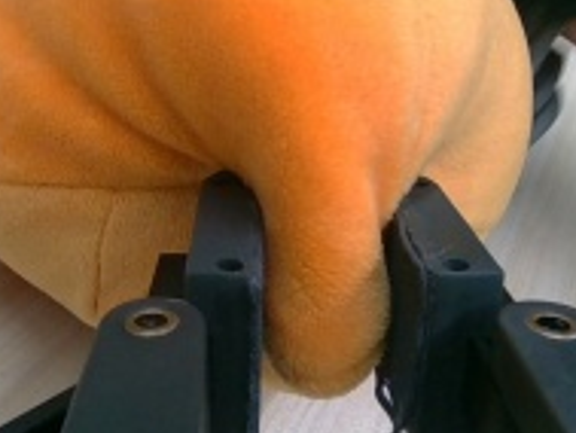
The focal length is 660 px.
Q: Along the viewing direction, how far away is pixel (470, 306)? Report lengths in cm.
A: 7.7 centimetres
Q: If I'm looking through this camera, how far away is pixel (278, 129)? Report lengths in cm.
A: 7.9 centimetres
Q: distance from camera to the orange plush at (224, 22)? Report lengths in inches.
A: 3.0 inches
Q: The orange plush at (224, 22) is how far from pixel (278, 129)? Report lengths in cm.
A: 1.4 centimetres
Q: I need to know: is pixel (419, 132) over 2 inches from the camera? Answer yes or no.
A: yes
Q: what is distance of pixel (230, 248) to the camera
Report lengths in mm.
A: 80 millimetres
